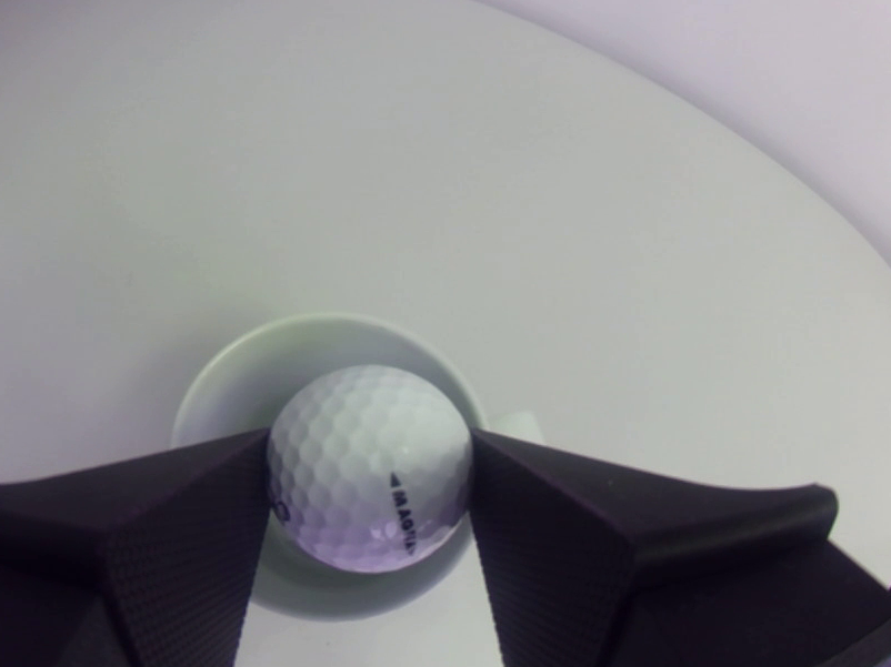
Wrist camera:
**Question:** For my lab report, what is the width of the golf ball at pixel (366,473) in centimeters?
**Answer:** approx. 5.0 centimeters

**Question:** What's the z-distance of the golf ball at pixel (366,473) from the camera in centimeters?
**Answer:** approx. 11.2 centimeters

